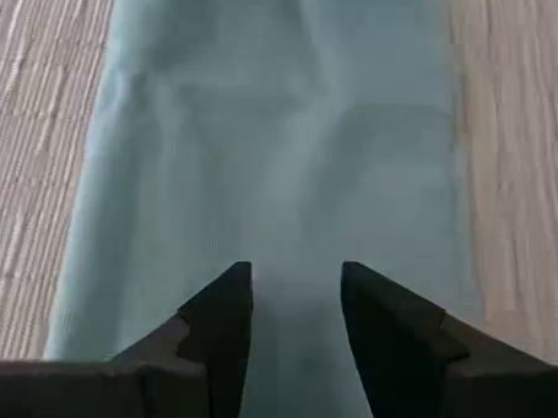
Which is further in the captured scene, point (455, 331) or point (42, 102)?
point (42, 102)

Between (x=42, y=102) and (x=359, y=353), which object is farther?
(x=42, y=102)

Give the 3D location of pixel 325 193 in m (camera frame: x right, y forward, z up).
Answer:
(0.015, 0.133, 0.005)

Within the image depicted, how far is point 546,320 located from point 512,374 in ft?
0.35

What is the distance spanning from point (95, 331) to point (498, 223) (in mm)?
137

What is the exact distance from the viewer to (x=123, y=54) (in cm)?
14.6

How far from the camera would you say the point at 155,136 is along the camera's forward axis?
0.14 m

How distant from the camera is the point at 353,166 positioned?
0.14 m

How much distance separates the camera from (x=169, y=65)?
14.6 cm

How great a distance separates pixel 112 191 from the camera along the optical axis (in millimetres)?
127

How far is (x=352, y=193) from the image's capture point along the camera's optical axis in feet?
0.44

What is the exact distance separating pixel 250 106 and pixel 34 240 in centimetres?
8.5

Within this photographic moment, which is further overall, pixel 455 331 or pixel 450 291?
pixel 450 291

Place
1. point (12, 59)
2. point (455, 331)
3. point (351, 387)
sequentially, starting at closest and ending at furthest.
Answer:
point (455, 331) → point (351, 387) → point (12, 59)

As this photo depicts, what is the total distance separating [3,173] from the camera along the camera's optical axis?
0.13 m

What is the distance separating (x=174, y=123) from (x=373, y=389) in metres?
0.10

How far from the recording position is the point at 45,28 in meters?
0.15

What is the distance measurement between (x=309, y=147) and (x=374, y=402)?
0.270 feet

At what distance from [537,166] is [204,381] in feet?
0.49

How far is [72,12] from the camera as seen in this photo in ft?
0.49

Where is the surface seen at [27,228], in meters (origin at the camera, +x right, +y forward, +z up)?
(-0.081, 0.123, -0.006)

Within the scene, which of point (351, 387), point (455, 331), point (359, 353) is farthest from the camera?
point (351, 387)

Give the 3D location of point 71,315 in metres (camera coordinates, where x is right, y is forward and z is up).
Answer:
(-0.061, 0.114, -0.032)
